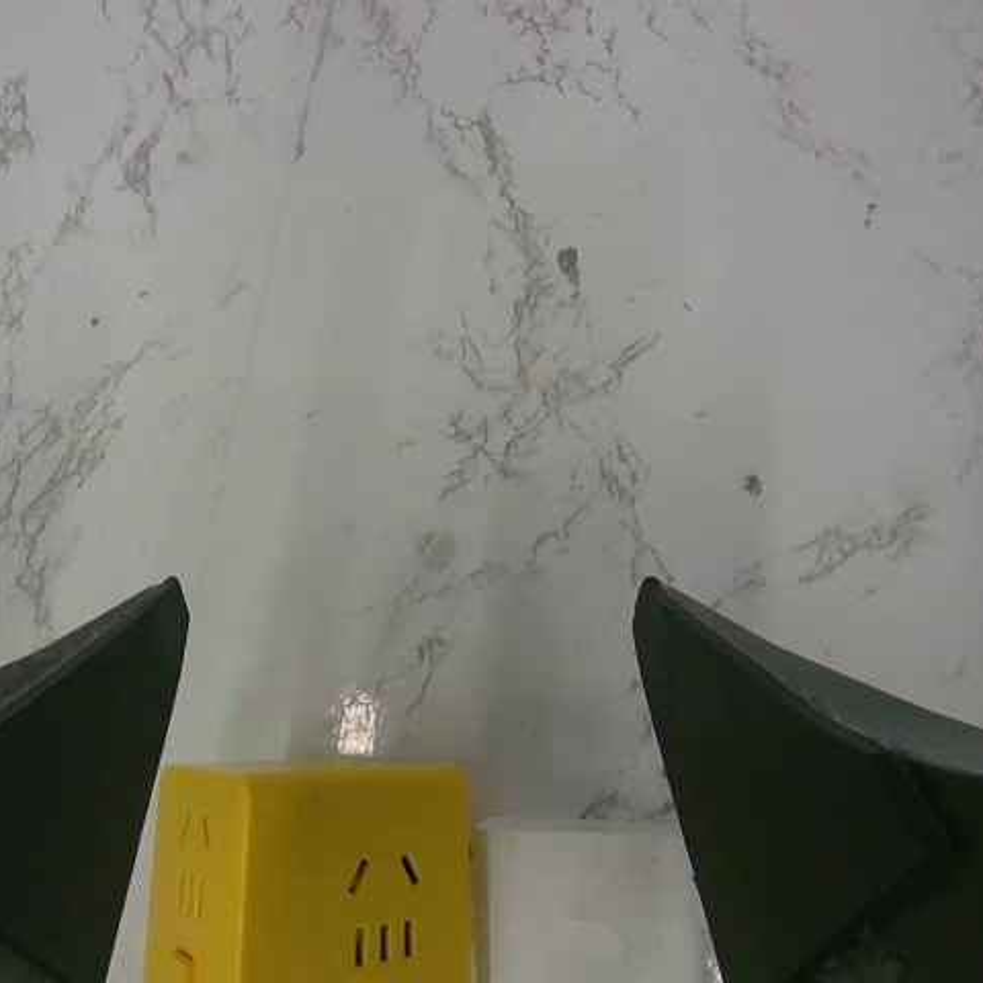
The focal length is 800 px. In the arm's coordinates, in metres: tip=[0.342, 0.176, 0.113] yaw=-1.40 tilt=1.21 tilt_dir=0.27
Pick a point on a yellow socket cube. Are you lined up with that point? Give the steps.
Yellow socket cube: pixel (316, 871)
Spot straight below the gripper: (497, 665)
Gap right in the picture ≈ -0.029 m
Gap up in the picture ≈ -0.050 m
Picture right, in the arm's axes = (cos(yaw), sin(yaw)) = (cos(-1.40), sin(-1.40)) = (0.170, -0.985)
Picture up, in the arm's axes = (-sin(yaw), cos(yaw)) = (0.985, 0.170)
Move = gap right * picture right + gap up * picture up = -0.029 * (0.170, -0.985) + (-0.050) * (0.985, 0.170) = (-0.054, 0.020) m
New position = tip + move = (0.342, 0.176) + (-0.054, 0.020) = (0.288, 0.196) m
Length of the move = sqrt((-0.054)^2 + 0.020^2) = 0.058 m
Lined up (within 0.02 m)? 0.058 >= 0.02, so no
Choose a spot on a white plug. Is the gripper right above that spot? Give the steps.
White plug: pixel (586, 902)
Spot straight below the gripper: (497, 665)
Gap right in the picture ≈ 0.024 m
Gap up in the picture ≈ -0.060 m
Picture right, in the arm's axes = (cos(yaw), sin(yaw)) = (cos(-1.40), sin(-1.40)) = (0.170, -0.985)
Picture up, in the arm's axes = (-sin(yaw), cos(yaw)) = (0.985, 0.170)
Move = gap right * picture right + gap up * picture up = 0.024 * (0.170, -0.985) + (-0.060) * (0.985, 0.170) = (-0.055, -0.034) m
New position = tip + move = (0.342, 0.176) + (-0.055, -0.034) = (0.287, 0.142) m
Length of the move = sqrt((-0.055)^2 + (-0.034)^2) = 0.065 m
Lined up (within 0.02 m)? 0.065 >= 0.02, so no
